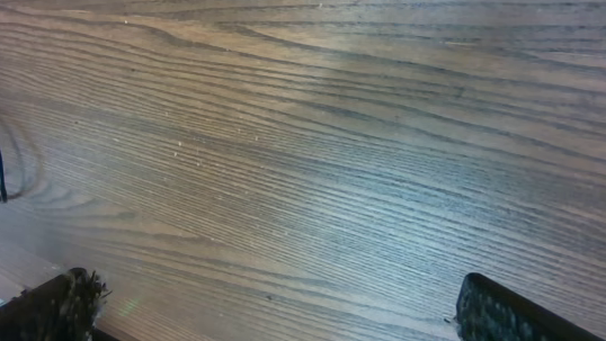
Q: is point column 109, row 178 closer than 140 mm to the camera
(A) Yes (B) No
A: B
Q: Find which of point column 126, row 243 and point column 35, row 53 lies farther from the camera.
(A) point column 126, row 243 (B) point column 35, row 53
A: A
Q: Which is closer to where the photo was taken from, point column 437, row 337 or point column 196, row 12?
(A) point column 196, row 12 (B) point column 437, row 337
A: A
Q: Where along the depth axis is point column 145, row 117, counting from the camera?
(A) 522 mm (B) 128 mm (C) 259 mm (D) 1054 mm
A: C
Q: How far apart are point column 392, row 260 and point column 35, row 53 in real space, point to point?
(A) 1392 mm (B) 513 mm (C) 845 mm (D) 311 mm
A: D
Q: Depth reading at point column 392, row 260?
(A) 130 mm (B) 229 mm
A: B
